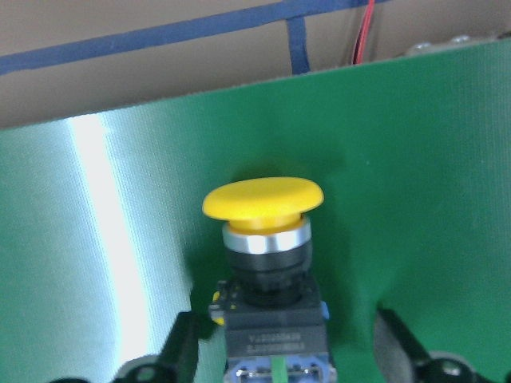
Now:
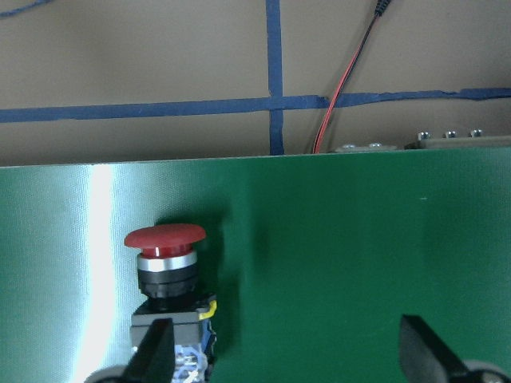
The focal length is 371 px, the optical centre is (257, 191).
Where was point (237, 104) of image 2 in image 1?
[241, 18]
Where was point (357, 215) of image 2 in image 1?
[446, 145]
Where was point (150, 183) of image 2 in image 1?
[141, 140]
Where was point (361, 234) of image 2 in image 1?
[453, 172]
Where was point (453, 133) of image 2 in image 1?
out of view
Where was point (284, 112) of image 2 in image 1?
[306, 19]
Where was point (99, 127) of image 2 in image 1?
[63, 75]
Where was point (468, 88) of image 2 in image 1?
out of view
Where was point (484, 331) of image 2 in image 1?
out of view
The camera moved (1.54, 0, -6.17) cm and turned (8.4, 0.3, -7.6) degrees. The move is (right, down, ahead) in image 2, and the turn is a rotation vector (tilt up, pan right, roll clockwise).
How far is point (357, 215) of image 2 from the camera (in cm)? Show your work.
In image 1: (446, 145)
Lens distortion: small
Corrected for the turn = (446, 145) rotated by (-8.4, -0.3, 7.6) degrees = (444, 225)
Parallax in x = 444 - 357 = 87 px
Pixels from centre = 444 - 257 = 187 px
Depth = (focal length * move right - pixels from centre * move ahead) / parallax = (371 * 1.54 - 187 * (-6.17)) / 87 = (571.34 - (-1153.79)) / 87 = 1725.13 / 87 = 19.8 cm
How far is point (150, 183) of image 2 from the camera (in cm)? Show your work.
In image 1: (141, 140)
Lens distortion: small
Corrected for the turn = (141, 140) rotated by (-8.4, -0.3, 7.6) degrees = (144, 180)
Parallax in x = 144 - 150 = -6 px, too small to triangulate
Estimated depth ≈ 20.3 cm
